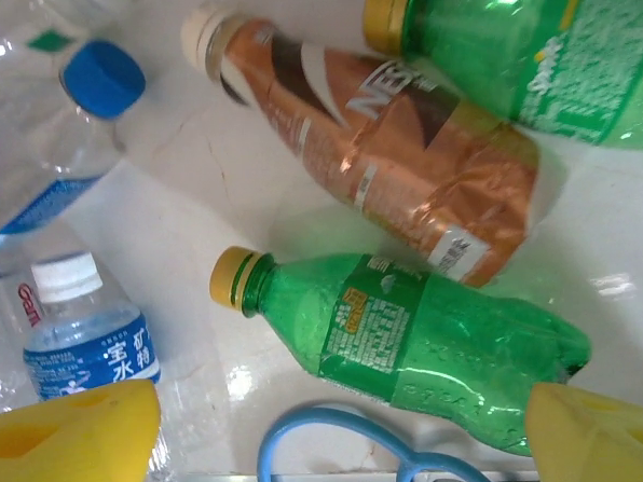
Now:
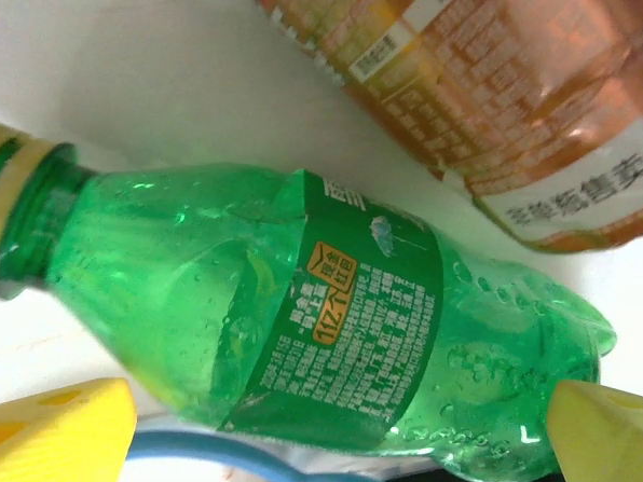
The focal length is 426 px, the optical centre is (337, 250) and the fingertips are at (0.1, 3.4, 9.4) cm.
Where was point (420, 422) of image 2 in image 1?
[410, 381]
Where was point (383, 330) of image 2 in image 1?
[379, 327]
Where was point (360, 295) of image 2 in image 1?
[367, 311]
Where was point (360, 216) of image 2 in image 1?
[378, 275]
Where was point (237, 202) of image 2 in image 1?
[321, 273]
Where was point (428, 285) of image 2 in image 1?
[407, 306]
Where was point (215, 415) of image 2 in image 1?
[315, 367]
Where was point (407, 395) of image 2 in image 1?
[396, 362]
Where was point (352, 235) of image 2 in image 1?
[368, 284]
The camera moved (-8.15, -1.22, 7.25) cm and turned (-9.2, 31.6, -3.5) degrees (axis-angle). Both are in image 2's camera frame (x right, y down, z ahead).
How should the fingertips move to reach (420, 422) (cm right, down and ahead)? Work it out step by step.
Match in image 1: (410, 381)
Lens distortion: small
Without the rotation = (410, 381) rotated by (9.2, -31.6, 3.5) degrees = (161, 310)
Parallax in x = 161 - 420 = -259 px
Pixels from centre = 161 - 337 = -176 px
Depth = (focal length * move right - pixels from centre * move ahead) / parallax = (426 * (-8.15) - (-176) * 7.25) / (-259) = (-3471.9 - (-1276)) / (-259) = -2195.9 / (-259) = 8.5 cm
Right of the camera = (x - centre x) * depth / focal length = (420 - 337) * 8.5 / 426 = 1.7 cm
Down from the camera = (y - centre y) * depth / focal length = (422 - 250) * 8.5 / 426 = 3.4 cm
From the fingertips = (right, down, depth) - fingertips = (1.7, 3.4, 8.5) - (0.1, 3.4, 9.4) = (1.6, 0.0, -0.9) cm
Is that point where the fingertips would close? yes
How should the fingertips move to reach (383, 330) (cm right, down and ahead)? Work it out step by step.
Match in image 1: (379, 327)
Lens distortion: small
Without the rotation = (379, 327) rotated by (9.2, -31.6, 3.5) degrees = (127, 255)
Parallax in x = 127 - 383 = -256 px
Pixels from centre = 127 - 337 = -210 px
Depth = (focal length * move right - pixels from centre * move ahead) / parallax = (426 * (-8.15) - (-210) * 7.25) / (-256) = (-3471.9 - (-1522.5)) / (-256) = -1949.4 / (-256) = 7.6 cm
Right of the camera = (x - centre x) * depth / focal length = (383 - 337) * 7.6 / 426 = 0.8 cm
Down from the camera = (y - centre y) * depth / focal length = (330 - 250) * 7.6 / 426 = 1.4 cm
From the fingertips = (right, down, depth) - fingertips = (0.8, 1.4, 7.6) - (0.1, 3.4, 9.4) = (0.7, -2.0, -1.8) cm
Is that point where the fingertips would close? no
